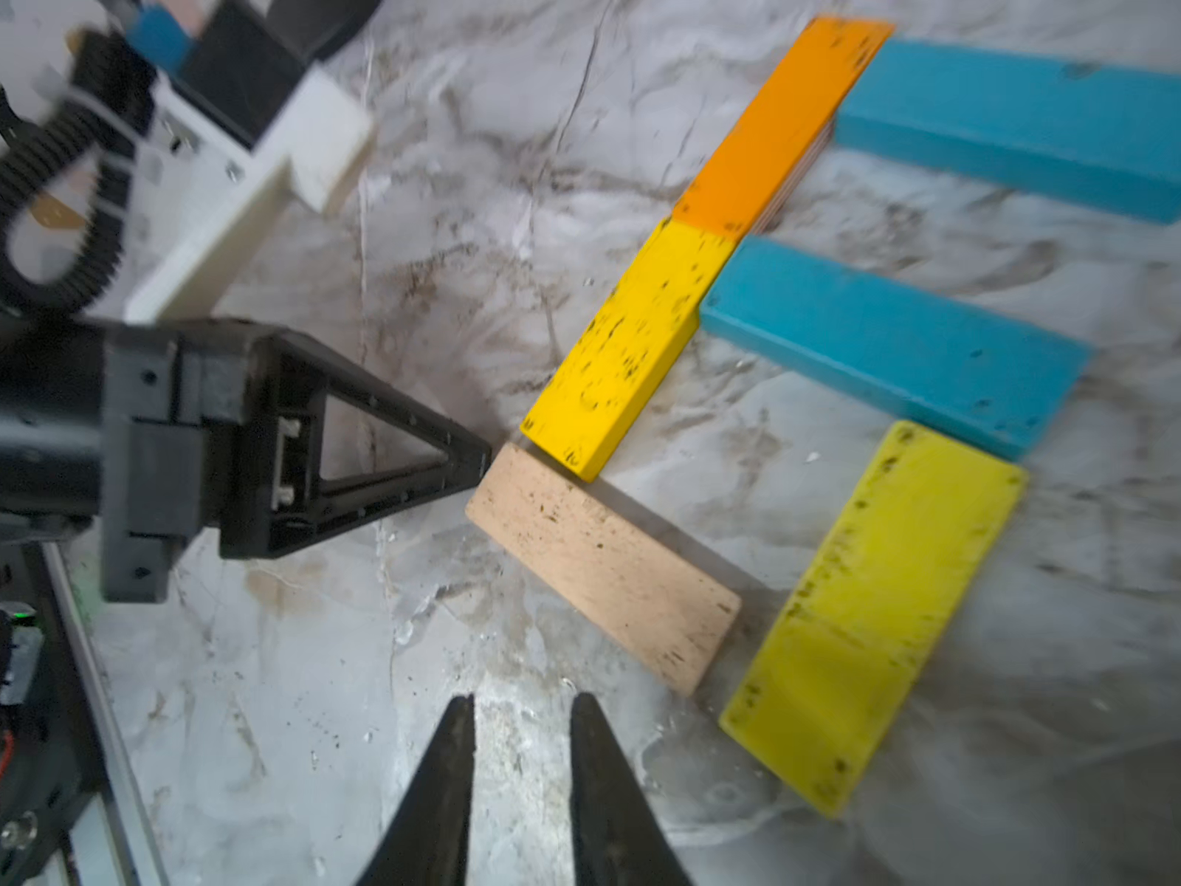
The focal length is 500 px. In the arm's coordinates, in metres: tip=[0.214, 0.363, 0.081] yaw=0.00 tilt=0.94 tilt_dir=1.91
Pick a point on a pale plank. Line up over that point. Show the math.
Pale plank: at (604, 567)
Going straight down, the gripper lands at: (617, 703)
Gap right in the image ≈ 0.002 m
Gap up in the image ≈ 0.036 m
Image right, in the arm's axes = (cos(yaw), sin(yaw)) = (cos(0.00), sin(0.00)) = (1.000, 0.000)
Image up, in the arm's axes = (-sin(yaw), cos(yaw)) = (0.000, 1.000)
Move = gap right × image right + gap up × image up = 0.002 × (1.000, 0.000) + 0.036 × (0.000, 1.000) = (0.002, 0.036) m
Goal = tip + move = (0.214, 0.363) + (0.002, 0.036) = (0.216, 0.399) m
Length of the move = √(0.002² + 0.036²) = 0.036 m
Lined up to begin with (within 0.02 m)? 0.036 ≥ 0.02, so no
